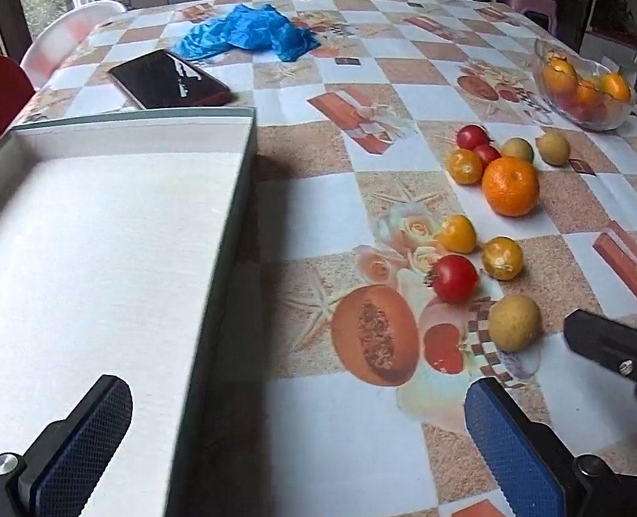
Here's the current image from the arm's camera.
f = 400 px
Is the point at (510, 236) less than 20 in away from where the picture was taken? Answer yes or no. Yes.
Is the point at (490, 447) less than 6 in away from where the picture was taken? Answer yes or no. Yes.
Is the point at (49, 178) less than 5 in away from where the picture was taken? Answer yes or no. No.
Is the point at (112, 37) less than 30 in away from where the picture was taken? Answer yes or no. Yes.
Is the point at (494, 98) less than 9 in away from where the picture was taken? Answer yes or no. No.
